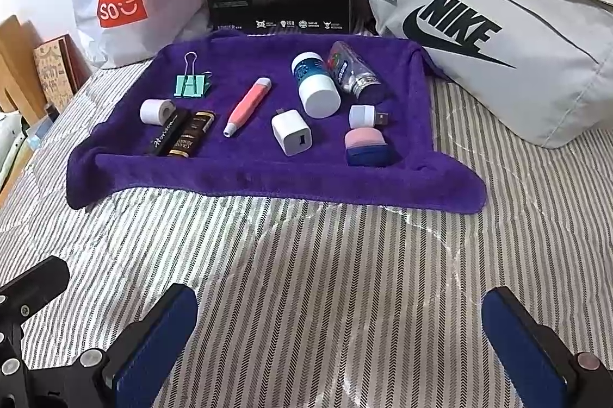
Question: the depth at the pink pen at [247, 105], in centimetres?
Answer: 32.1 centimetres

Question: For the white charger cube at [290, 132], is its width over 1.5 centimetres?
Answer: Yep

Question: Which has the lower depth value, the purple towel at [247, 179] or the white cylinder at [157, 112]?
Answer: The purple towel

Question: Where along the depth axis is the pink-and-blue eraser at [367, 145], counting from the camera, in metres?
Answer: 0.273 metres

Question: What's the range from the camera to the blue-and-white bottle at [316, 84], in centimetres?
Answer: 30.0 centimetres

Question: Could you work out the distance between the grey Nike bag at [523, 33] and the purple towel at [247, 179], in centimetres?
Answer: 27.3 centimetres

